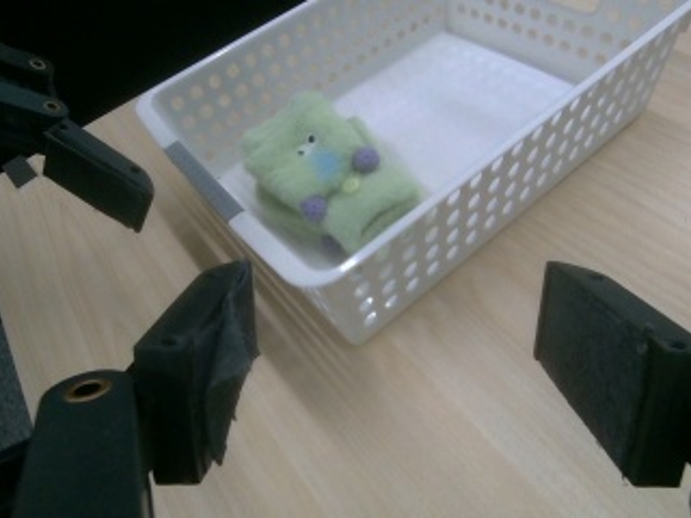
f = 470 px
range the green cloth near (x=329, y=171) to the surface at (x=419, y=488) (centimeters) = 18
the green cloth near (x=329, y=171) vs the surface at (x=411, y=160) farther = surface at (x=411, y=160)
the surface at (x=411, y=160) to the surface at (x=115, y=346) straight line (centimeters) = 24
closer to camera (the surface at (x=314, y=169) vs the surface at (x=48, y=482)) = surface at (x=48, y=482)
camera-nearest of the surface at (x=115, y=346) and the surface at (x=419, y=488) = surface at (x=419, y=488)
